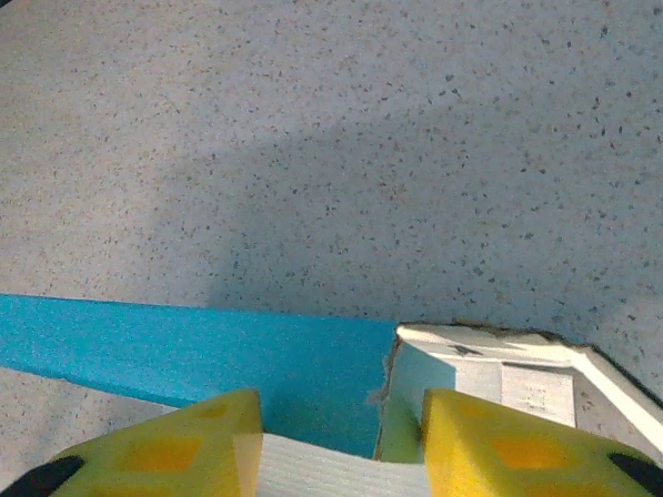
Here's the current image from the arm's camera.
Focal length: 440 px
straight-line distance point (532,214) to the blue wall at (200,341) (cm):
16.0
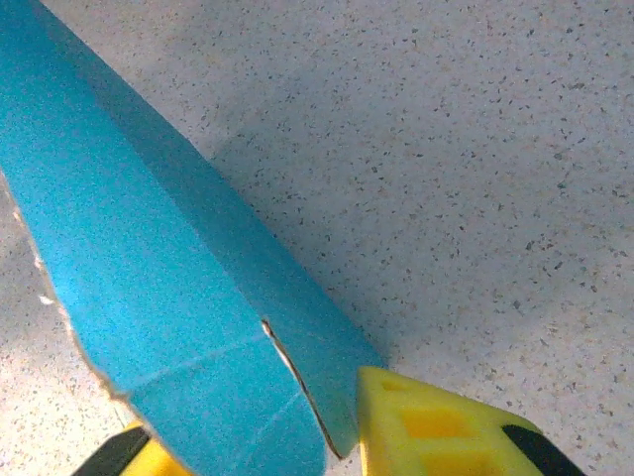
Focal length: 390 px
straight-line distance the folded blue card at (129,248) to point (585,207) (cm):
21.3
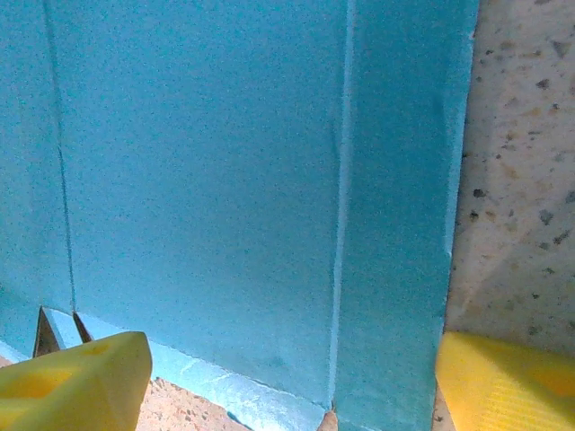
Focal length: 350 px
straight-line distance the box at (225,162) to point (232,48) (cm):
3.5
